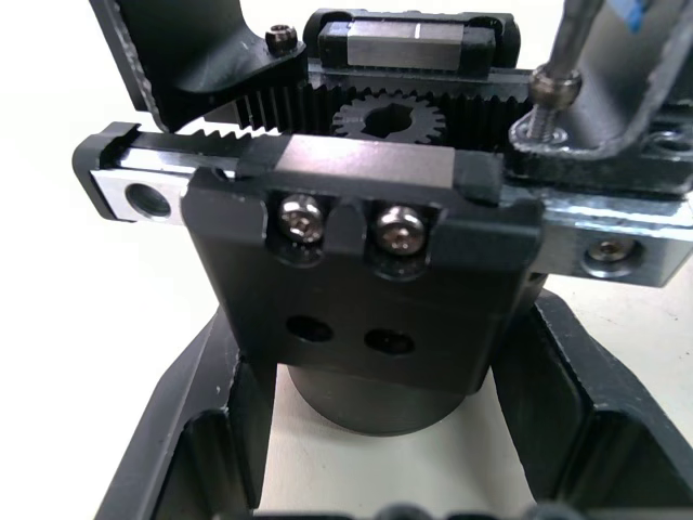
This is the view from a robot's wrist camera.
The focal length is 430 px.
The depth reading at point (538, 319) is 6.8 cm.
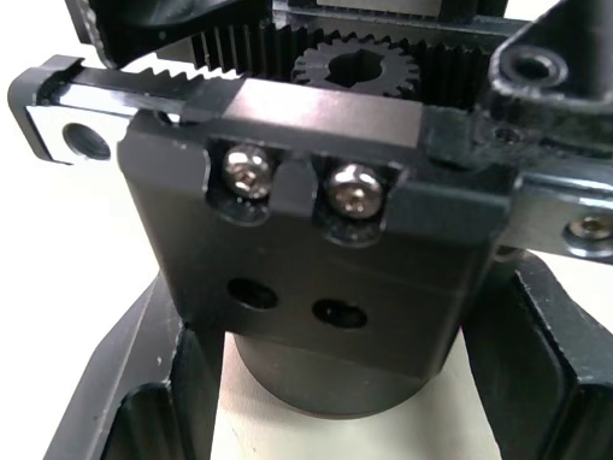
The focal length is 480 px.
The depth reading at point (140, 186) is 4.9 cm.
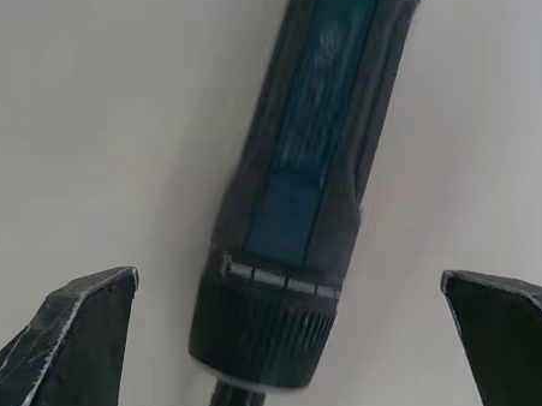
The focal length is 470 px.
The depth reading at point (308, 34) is 12.5 cm.
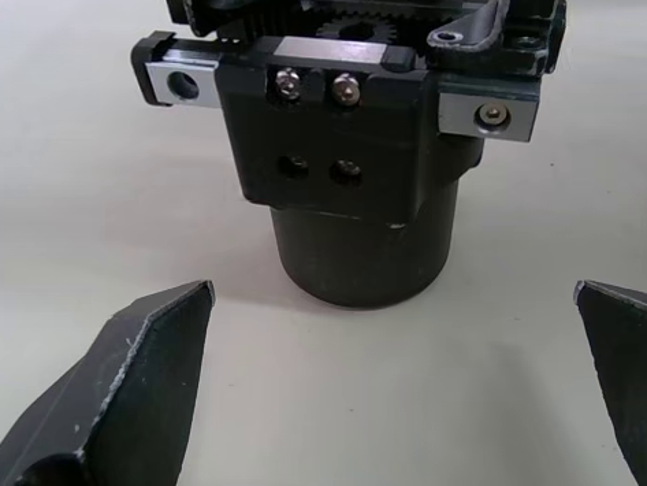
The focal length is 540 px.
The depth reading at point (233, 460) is 10.3 cm.
